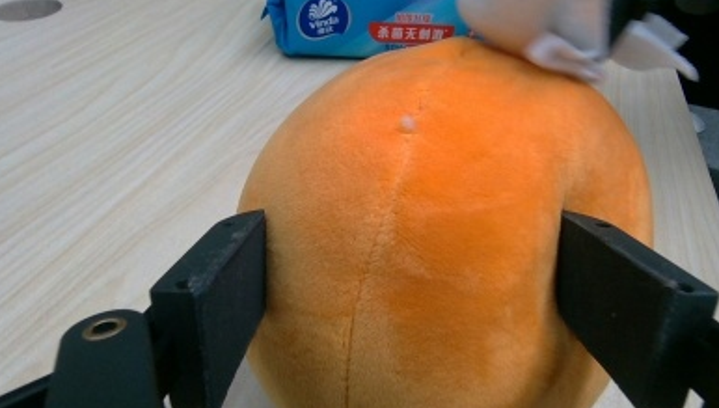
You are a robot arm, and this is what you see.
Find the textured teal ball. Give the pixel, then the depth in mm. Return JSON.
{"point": null, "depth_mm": null}
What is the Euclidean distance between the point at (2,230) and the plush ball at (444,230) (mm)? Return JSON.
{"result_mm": 209}
